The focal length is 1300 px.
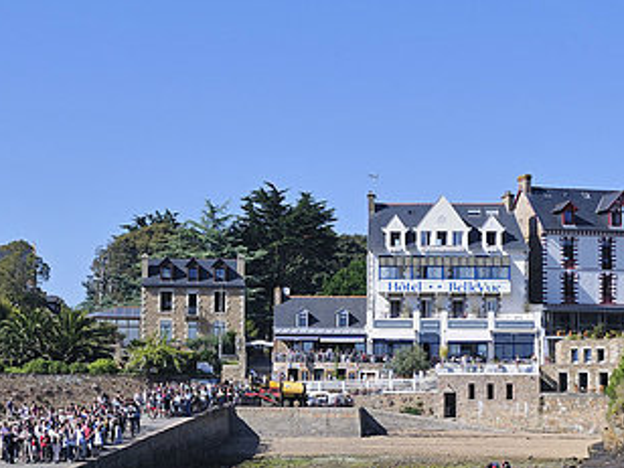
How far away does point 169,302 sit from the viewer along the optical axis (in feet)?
252

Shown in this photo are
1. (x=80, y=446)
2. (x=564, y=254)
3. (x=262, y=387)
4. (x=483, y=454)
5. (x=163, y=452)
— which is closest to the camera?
(x=80, y=446)

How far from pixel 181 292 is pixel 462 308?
54.4ft

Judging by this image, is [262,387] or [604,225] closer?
[262,387]

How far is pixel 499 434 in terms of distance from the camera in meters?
60.0

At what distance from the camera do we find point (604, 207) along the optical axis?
77.8 metres

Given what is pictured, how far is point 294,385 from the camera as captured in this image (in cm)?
6146

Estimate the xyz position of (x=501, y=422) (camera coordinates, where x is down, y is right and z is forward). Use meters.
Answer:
(8.90, 8.92, 61.61)

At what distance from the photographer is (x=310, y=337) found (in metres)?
76.0

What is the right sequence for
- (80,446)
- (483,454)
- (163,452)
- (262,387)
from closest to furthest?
1. (80,446)
2. (163,452)
3. (483,454)
4. (262,387)

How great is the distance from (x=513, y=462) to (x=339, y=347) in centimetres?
2785

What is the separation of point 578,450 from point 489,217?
25001 millimetres

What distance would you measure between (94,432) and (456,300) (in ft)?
133

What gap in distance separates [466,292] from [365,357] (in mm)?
7745

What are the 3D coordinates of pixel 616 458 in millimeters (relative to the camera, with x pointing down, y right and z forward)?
(7229, 9770, 42113)

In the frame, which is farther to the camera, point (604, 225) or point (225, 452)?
point (604, 225)

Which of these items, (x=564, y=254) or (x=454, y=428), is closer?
(x=454, y=428)

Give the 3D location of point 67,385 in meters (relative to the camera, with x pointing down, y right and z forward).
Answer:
(7.40, -11.89, 62.47)

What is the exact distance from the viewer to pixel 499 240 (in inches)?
2955

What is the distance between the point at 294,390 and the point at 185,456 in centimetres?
1437

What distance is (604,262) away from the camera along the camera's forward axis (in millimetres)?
77182

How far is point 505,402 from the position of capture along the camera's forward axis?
6191 cm

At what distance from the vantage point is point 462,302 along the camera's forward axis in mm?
74856
